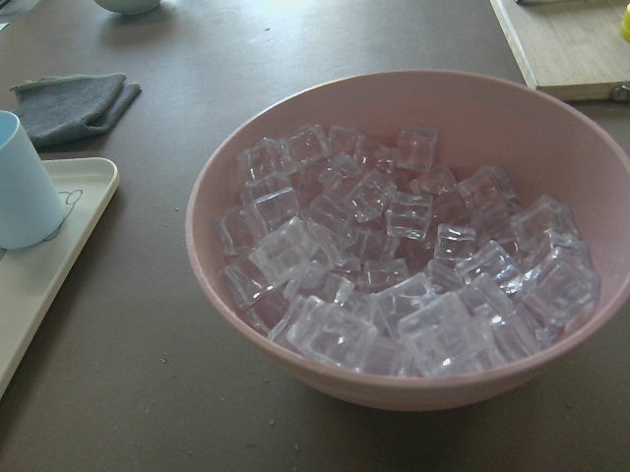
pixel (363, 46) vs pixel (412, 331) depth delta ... 0.328 m
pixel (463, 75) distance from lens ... 0.263 m
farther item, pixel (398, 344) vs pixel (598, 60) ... pixel (598, 60)
